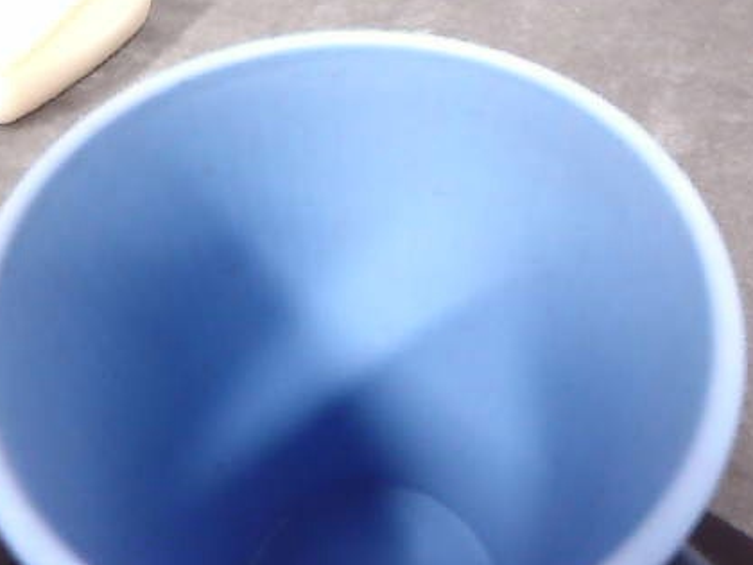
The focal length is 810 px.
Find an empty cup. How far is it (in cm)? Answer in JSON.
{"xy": [346, 381], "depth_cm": 15.0}
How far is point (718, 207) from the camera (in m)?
0.23
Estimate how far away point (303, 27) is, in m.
0.30
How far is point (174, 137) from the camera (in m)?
0.11
